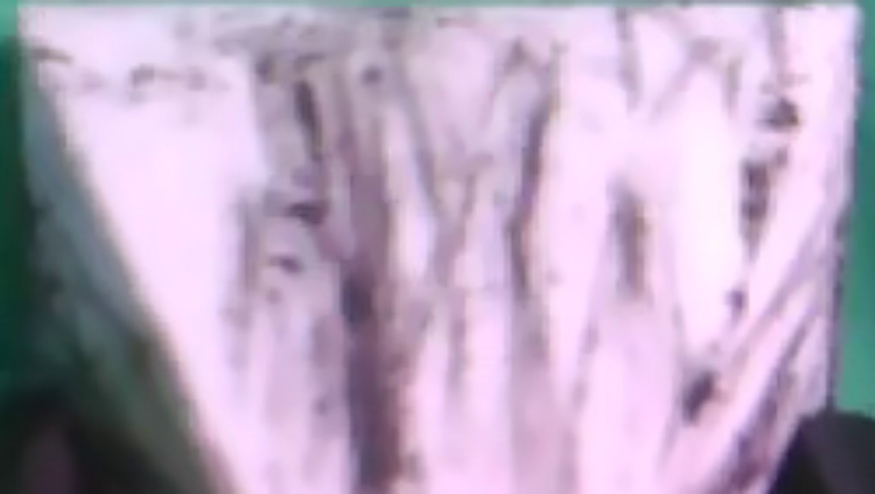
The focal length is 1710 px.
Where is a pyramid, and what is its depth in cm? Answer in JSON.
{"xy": [442, 303], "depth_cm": 10.6}
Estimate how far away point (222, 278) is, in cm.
10.7
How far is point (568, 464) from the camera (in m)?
0.104
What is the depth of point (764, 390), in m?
0.112
